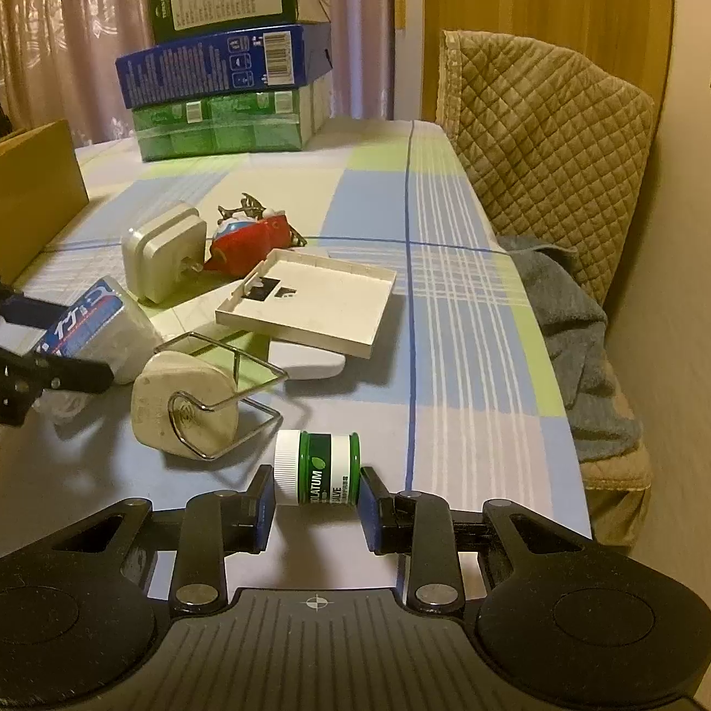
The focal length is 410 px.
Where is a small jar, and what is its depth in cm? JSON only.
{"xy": [315, 467], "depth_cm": 13.7}
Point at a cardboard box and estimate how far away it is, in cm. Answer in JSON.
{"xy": [285, 55], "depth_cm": 39.7}
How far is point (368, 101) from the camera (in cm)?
125.7
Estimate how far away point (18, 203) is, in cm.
32.4
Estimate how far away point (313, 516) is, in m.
0.17
